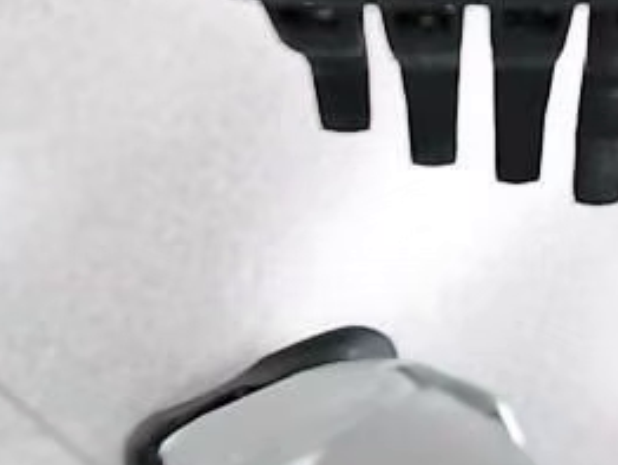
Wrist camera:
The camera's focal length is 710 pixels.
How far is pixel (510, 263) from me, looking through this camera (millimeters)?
540
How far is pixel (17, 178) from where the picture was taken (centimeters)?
52.4
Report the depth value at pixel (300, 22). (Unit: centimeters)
10.9
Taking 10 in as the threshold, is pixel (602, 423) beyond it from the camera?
Yep
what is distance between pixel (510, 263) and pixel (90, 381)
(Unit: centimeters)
30.6
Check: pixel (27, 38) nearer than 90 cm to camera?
Yep
